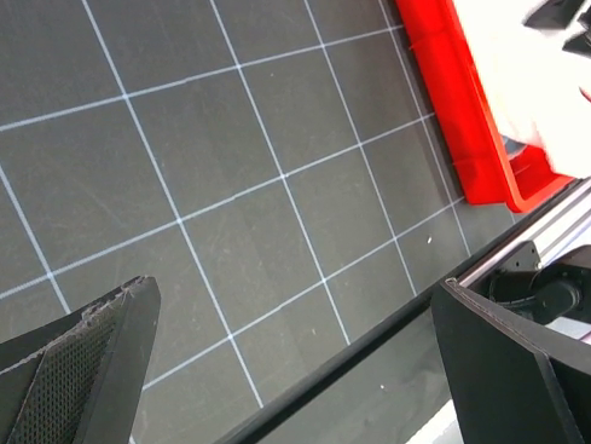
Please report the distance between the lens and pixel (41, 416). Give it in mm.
82 millimeters
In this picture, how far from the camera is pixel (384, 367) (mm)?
491 millimeters
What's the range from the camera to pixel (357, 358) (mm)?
479 millimeters
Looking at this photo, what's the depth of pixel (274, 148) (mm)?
453 millimeters
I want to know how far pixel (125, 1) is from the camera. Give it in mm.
393 millimeters
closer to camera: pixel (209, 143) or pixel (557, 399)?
Pixel (557, 399)
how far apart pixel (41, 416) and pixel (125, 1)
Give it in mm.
389 millimeters
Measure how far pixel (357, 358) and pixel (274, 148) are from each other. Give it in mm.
226 millimeters
